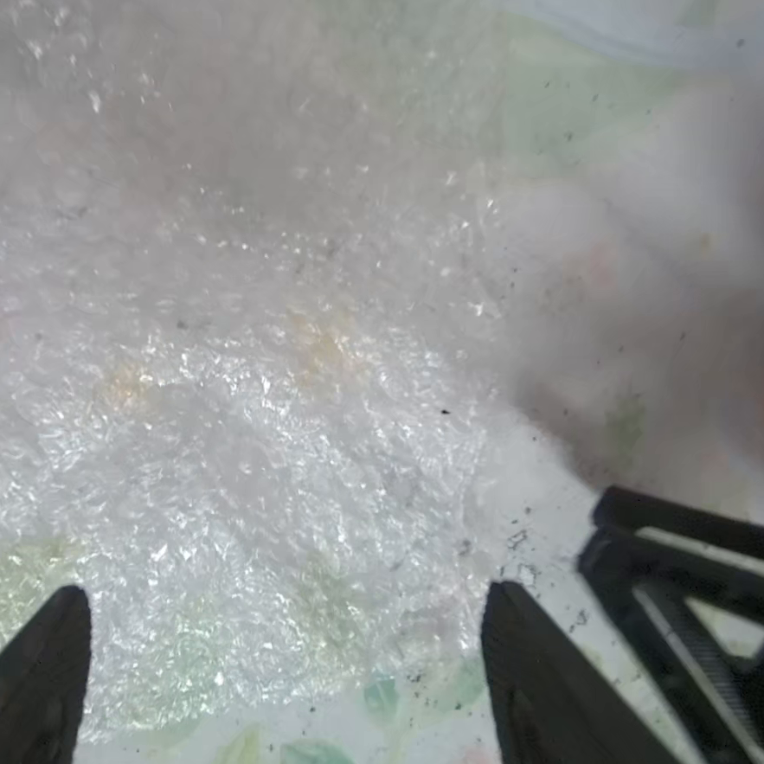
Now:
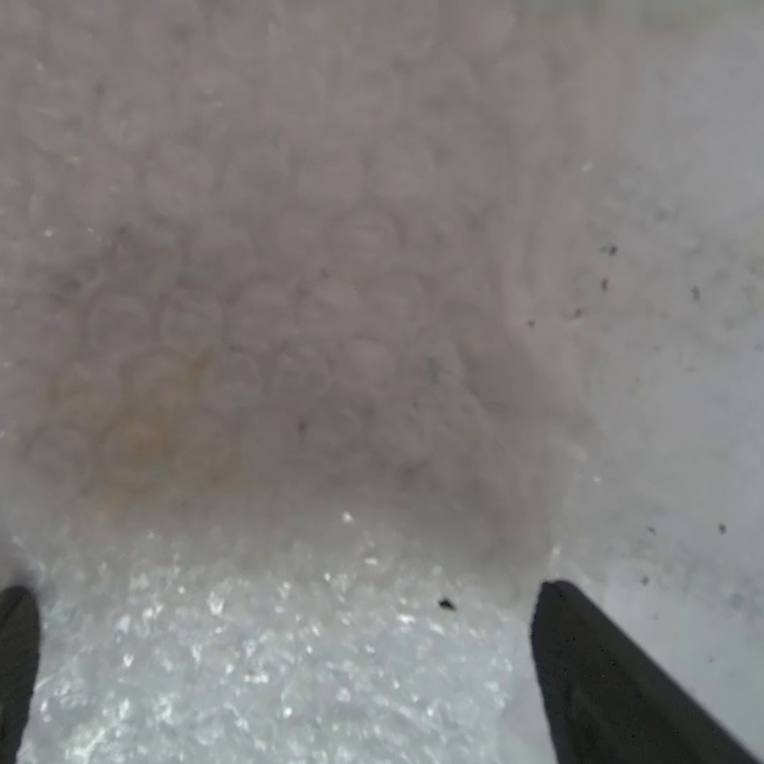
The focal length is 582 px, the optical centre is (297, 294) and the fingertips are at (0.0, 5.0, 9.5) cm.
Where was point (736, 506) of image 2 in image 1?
[572, 398]
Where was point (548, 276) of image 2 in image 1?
[490, 280]
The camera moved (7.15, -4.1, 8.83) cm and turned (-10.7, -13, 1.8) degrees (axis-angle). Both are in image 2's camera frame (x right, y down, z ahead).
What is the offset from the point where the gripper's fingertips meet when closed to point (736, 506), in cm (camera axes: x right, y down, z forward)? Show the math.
Same point in image 1: (572, 398)
Lens distortion: small
With the camera's turn undone = (572, 398) rotated by (10.7, 13, -1.8) degrees = (752, 283)
Parallax in y = 283 − 506 = -223 px
Pixels from centre = 283 − 294 = -11 px
Depth = (focal length × move down − pixels from centre × move ahead) ÷ parallax = (582 × (-4.1) − (-11) × 8.83) ÷ (-223) = (-2386.2 − (-97.13)) ÷ (-223) = -2289.07 ÷ (-223) = 10.3 cm
Right of the camera ≈ 7.8 cm
Down from the camera ≈ 3.5 cm
From the fingertips = (right, down, depth) − fingertips = (7.8, 3.5, 10.3) − (0.0, 5.0, 9.5) = (7.8, -1.5, 0.8) cm
Between the fingers? no
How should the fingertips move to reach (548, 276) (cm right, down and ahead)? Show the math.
Same point in image 1: (490, 280)
Lens distortion: small
With the camera's turn undone = (490, 280) rotated by (10.7, 13, -1.8) degrees = (657, 152)
Parallax in y = 152 − 276 = -124 px
Pixels from centre = 152 − 294 = -142 px
Depth = (focal length × move down − pixels from centre × move ahead) ÷ parallax = (582 × (-4.1) − (-142) × 8.83) ÷ (-124) = (-2386.2 − (-1253.86)) ÷ (-124) = -1132.34 ÷ (-124) = 9.1 cm
Right of the camera = (x − centre x) × depth ÷ focal length = (548 − 297) × 9.1 ÷ 582 = 3.9 cm
Down from the camera = (y − centre y) × depth ÷ focal length = (276 − 294) × 9.1 ÷ 582 = -0.3 cm
From the fingertips = (right, down, depth) − fingertips = (3.9, -0.3, 9.1) − (0.0, 5.0, 9.5) = (3.9, -5.3, -0.4) cm
Between the fingers? no
